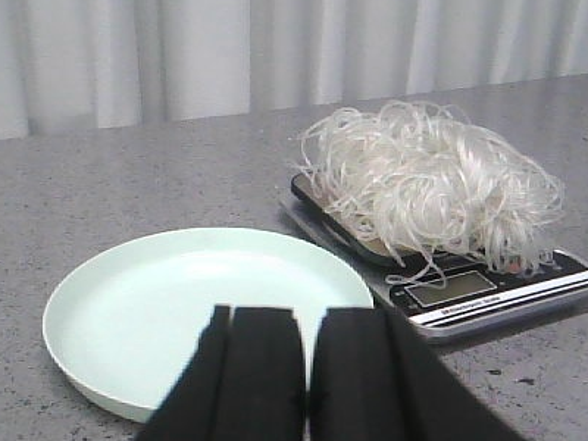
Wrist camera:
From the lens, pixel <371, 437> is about 9 cm away.
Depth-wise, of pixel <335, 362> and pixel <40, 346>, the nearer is pixel <335, 362>.
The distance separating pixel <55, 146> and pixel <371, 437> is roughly 67 cm.
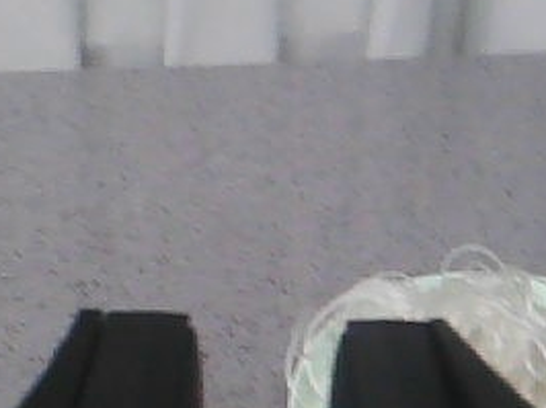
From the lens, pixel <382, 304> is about 45 cm away.
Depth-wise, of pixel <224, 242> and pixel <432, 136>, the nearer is pixel <224, 242>.
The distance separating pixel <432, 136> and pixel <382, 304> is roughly 21 cm.
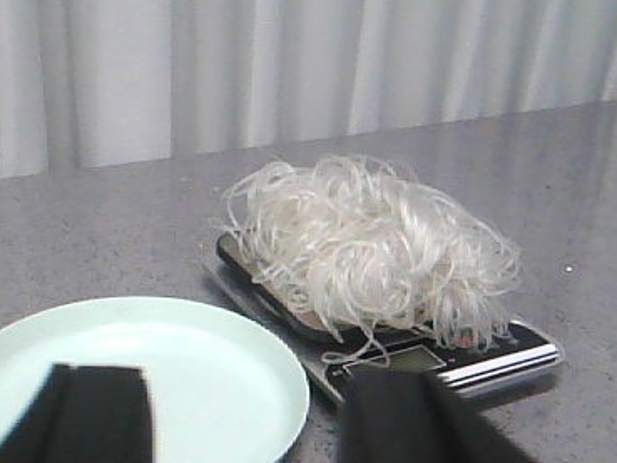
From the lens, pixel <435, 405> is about 10 cm away.
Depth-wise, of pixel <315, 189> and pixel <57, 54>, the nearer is pixel <315, 189>.
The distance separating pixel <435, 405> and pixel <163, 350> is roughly 39 cm.
